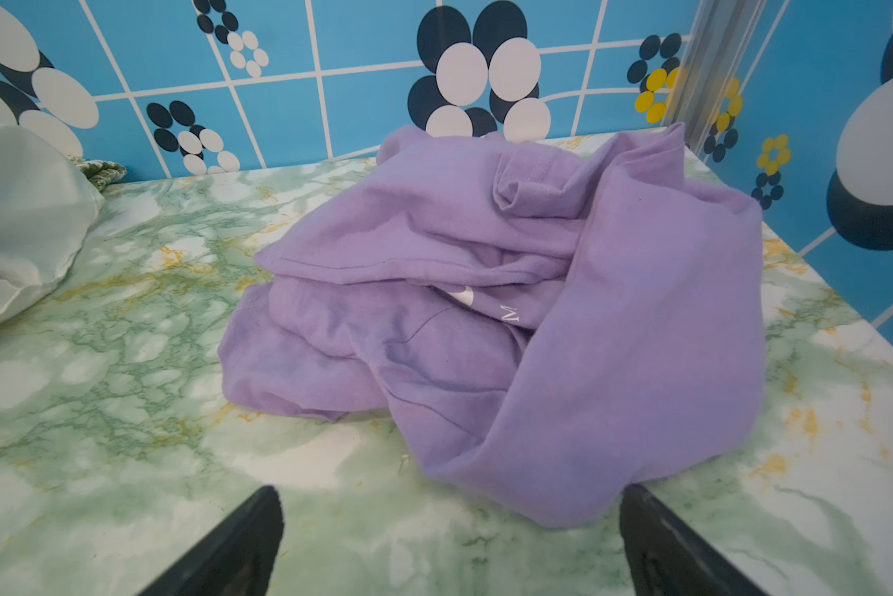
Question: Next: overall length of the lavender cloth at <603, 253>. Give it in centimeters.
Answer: 29.6

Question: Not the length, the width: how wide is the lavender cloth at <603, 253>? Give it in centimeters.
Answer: 18.0

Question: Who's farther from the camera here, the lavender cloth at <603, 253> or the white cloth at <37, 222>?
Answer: white cloth

